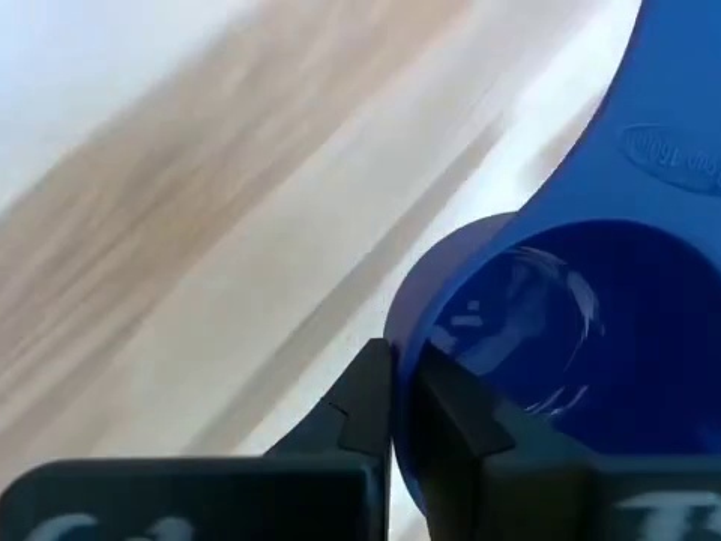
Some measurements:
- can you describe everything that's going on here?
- a black two-fingered gripper at the bottom is pinching the edge of a shiny blue plastic cup with a flat extension, on the right side of the view. behind it is a light surface with blurry tan and white wood-grain streaks. there's some partly cut-off white lettering on the gripper too.
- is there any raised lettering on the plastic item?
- yep, there's some in an oval
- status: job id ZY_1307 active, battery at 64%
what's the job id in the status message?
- the job id is ZY_1307.
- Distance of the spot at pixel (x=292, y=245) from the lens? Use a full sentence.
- Relative to the camera, the spot at pixel (x=292, y=245) sits at a depth of 17.3 cm.
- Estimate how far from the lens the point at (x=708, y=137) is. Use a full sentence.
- From the lens, the point at (x=708, y=137) is about 9.0 cm away.
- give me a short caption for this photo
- a dark gripper holds the rim of a blue plastic scoop or cup above a pale wood-grain surface.
